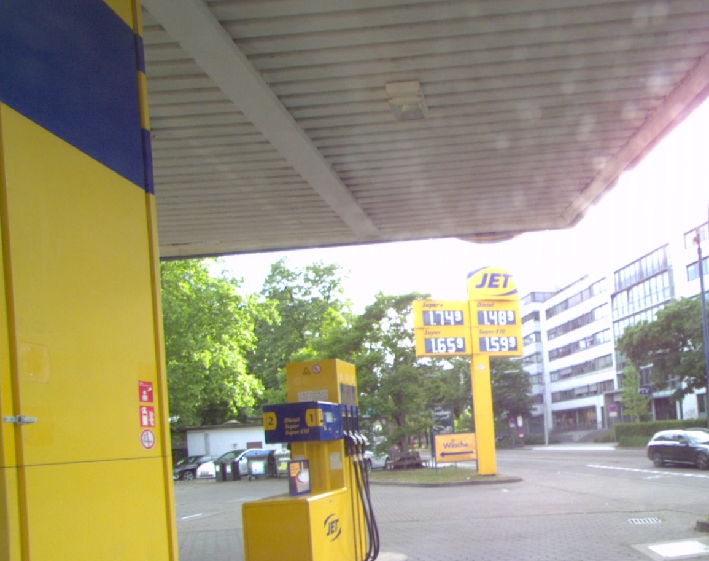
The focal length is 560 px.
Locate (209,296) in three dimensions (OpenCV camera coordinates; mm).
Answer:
(-9608, 1570, 46332)

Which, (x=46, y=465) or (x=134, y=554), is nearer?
(x=46, y=465)

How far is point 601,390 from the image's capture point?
63.2 metres

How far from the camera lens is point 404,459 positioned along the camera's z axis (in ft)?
92.7

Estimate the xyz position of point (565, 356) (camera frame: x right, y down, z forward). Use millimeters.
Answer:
(28845, 9432, 73775)

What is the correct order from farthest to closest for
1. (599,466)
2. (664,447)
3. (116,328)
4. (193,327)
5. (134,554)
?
(193,327), (599,466), (664,447), (116,328), (134,554)

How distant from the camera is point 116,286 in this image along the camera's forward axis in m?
3.08

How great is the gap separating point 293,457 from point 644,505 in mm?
9284

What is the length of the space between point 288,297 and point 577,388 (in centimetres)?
3754

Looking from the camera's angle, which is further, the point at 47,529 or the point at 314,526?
the point at 314,526

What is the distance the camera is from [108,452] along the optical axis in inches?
109

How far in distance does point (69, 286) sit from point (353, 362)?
24483 mm

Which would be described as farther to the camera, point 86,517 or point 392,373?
point 392,373

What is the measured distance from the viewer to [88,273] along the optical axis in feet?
9.67

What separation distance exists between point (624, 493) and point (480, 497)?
4314 millimetres

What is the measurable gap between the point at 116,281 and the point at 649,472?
19883mm

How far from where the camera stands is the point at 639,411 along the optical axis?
45628 mm

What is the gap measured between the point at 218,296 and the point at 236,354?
3.74 meters

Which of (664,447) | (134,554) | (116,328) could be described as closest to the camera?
(134,554)

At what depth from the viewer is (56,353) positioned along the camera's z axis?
2.67 m

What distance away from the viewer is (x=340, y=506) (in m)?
5.46

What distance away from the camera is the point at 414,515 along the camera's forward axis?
12388 mm

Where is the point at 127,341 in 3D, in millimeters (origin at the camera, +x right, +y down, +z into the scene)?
(-997, 317, 3062)
